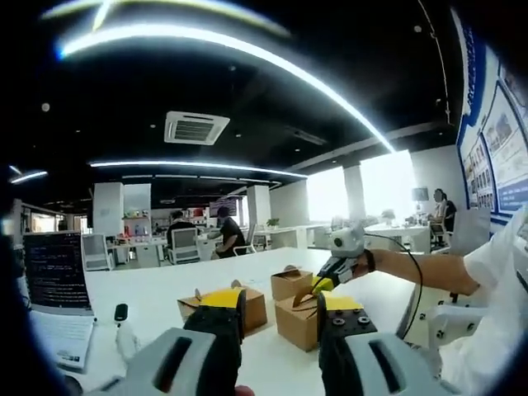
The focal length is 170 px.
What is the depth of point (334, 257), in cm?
40.9
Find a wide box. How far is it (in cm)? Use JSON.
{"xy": [256, 304], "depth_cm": 36.0}
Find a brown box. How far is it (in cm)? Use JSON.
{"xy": [289, 282], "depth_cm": 46.4}
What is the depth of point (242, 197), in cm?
592.4
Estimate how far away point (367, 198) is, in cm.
434.6
